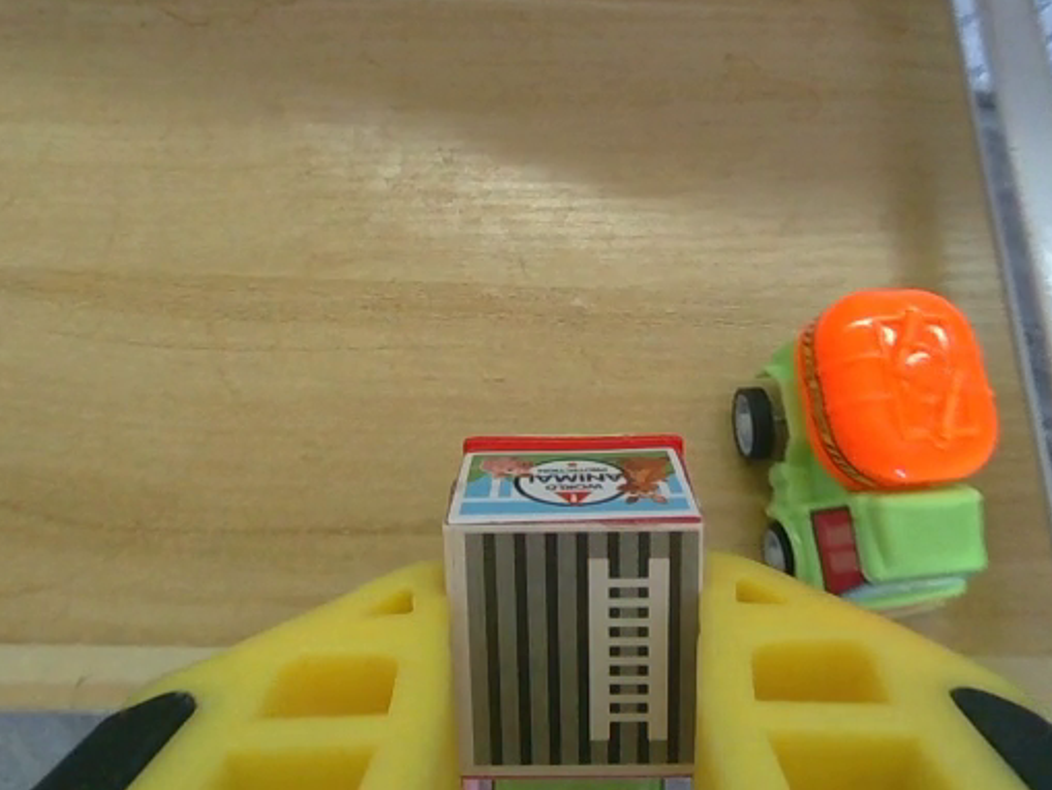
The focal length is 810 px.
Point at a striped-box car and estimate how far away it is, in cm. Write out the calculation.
Position in the image: (577, 629)
Endpoints: (451, 605), (697, 605)
Size in the image = 697 - 451 = 246 px
True size ≈ 2.3 cm
Distance = focal length × true size / size in the image = 810 × 2.3 / 246 = 7.6 cm
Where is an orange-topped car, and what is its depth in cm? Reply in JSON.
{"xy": [879, 431], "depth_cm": 11.5}
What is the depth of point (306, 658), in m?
0.071
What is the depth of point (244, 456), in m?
0.142
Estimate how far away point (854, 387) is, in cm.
11.7
